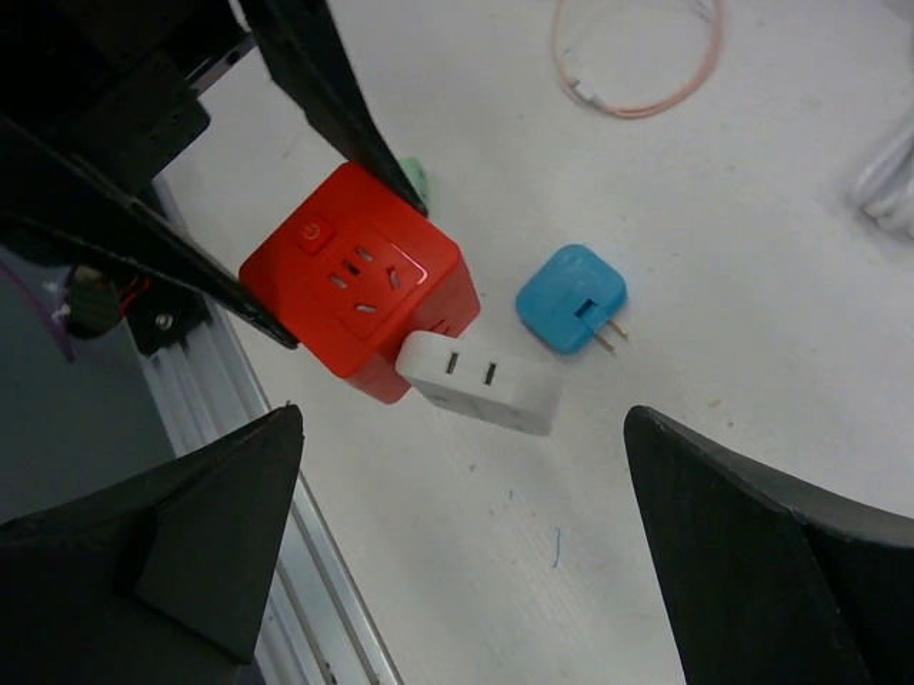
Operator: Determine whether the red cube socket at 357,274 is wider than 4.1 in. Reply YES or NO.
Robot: NO
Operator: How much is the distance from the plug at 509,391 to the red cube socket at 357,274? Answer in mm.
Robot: approx. 66 mm
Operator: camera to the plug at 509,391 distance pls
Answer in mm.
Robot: approx. 176 mm
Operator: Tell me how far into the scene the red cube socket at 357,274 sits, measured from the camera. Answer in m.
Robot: approx. 0.192 m
